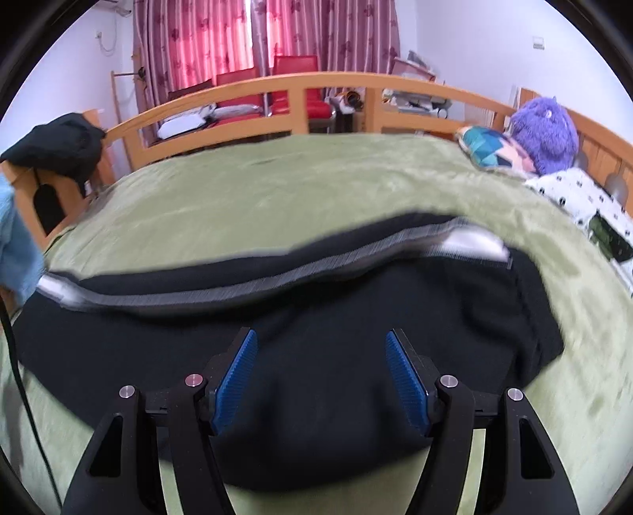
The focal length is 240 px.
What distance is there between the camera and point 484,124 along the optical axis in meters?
0.88

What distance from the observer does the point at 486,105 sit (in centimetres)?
69.5

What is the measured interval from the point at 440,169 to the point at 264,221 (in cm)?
49.7

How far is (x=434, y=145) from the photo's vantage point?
28.46 inches

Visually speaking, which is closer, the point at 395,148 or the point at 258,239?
the point at 258,239

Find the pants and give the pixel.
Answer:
[317,317]

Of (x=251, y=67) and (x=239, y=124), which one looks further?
(x=251, y=67)

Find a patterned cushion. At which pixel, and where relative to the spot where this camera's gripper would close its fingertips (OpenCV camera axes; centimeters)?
(487, 151), offset (55.3, -43.6, 48.2)

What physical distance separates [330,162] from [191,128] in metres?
1.34

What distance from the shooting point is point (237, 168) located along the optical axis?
588 mm

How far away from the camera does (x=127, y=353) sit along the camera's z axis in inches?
7.67

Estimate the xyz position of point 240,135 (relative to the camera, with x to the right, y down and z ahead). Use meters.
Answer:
(-0.286, -0.470, 0.729)

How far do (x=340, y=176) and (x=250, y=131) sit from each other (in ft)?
1.46

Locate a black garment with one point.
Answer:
[55, 147]

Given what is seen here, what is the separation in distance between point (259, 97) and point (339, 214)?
5.800ft

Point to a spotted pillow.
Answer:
(582,198)

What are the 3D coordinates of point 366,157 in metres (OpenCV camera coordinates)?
(0.121, -0.310, 0.614)

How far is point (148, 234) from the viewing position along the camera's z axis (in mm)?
407

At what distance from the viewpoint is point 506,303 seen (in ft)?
0.62

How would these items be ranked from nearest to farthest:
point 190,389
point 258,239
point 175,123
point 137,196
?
point 190,389 → point 258,239 → point 137,196 → point 175,123

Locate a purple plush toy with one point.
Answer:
(546, 131)

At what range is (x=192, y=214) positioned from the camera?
443 mm
